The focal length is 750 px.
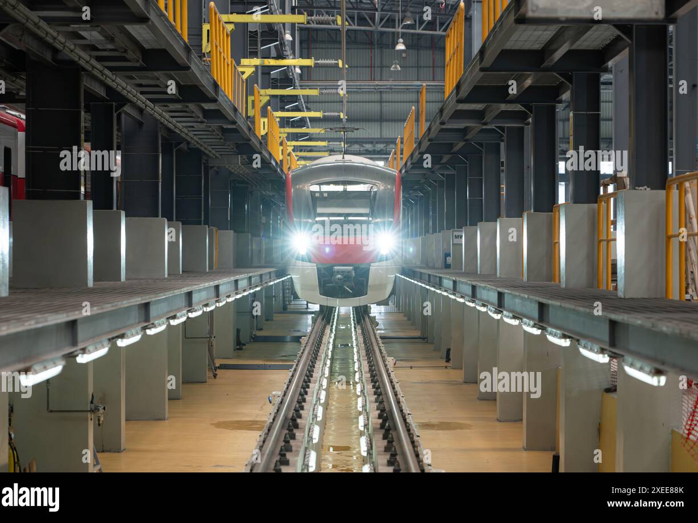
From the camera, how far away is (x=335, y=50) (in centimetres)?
3490

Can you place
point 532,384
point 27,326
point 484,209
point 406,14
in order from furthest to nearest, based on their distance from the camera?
point 406,14
point 484,209
point 532,384
point 27,326

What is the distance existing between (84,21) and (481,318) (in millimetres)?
9189

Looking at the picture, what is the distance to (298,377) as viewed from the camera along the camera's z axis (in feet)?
42.4

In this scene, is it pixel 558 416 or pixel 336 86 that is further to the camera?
pixel 336 86

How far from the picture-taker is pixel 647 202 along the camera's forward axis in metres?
7.01

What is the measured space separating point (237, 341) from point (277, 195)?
34.9 ft

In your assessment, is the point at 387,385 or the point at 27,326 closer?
the point at 27,326

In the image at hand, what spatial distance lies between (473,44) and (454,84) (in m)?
3.49

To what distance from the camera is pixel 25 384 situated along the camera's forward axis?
4.73m

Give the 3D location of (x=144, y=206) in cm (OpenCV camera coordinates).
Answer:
(-363, -97, 1324)

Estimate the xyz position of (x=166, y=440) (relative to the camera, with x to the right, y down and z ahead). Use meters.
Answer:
(-2.73, 2.69, 11.19)

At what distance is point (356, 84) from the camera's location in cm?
3254

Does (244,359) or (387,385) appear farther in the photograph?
(244,359)

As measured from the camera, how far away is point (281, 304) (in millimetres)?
34725

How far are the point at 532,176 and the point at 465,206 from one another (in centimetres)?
768

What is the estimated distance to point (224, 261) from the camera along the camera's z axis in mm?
19817

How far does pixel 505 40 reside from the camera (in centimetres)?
801

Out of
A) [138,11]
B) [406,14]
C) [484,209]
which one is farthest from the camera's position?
[406,14]

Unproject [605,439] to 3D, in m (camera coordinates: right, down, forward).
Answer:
(2.96, 2.06, 8.67)

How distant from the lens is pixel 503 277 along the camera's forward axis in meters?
12.5

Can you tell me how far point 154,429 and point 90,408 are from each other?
356 centimetres

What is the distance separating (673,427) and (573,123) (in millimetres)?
4251
